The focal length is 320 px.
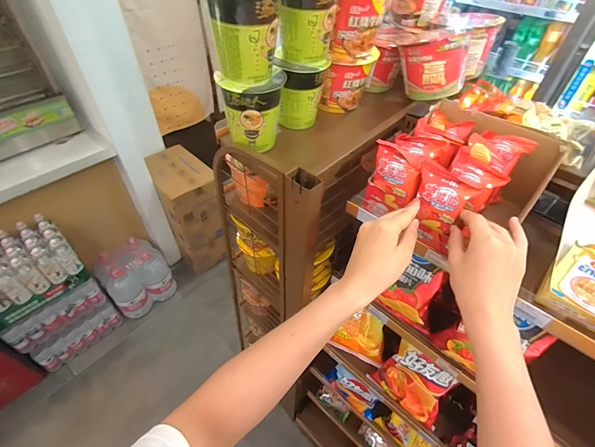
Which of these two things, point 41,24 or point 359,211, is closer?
point 359,211

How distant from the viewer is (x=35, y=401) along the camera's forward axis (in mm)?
1514

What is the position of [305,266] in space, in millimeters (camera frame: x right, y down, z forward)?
(16, 83, 617)

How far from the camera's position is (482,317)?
339 millimetres

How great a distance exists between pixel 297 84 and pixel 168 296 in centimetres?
159.3

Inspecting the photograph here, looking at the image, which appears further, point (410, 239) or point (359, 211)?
point (359, 211)

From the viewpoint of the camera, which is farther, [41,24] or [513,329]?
[41,24]

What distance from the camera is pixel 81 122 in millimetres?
1378

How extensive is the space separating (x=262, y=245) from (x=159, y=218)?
46.11 inches

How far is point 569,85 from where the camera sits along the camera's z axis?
145.7 centimetres

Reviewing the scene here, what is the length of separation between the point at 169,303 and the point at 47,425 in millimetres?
718

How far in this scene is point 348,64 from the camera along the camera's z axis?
23.91 inches

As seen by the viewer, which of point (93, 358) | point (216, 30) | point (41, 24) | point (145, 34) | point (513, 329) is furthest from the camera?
point (93, 358)

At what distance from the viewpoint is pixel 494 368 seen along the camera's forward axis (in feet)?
1.044

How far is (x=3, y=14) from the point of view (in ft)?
3.971

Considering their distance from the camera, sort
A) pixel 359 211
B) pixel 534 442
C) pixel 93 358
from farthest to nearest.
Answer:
1. pixel 93 358
2. pixel 359 211
3. pixel 534 442

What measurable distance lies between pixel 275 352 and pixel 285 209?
23.4 cm

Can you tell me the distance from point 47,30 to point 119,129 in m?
0.409

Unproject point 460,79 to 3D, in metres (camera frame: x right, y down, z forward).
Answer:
(0.314, -0.278, 0.617)

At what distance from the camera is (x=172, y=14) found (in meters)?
1.547

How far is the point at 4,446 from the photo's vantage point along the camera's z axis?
1.395 metres

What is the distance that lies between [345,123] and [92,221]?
139.8 centimetres

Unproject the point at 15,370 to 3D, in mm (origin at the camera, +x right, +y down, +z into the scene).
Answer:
(-1245, 650, 1419)
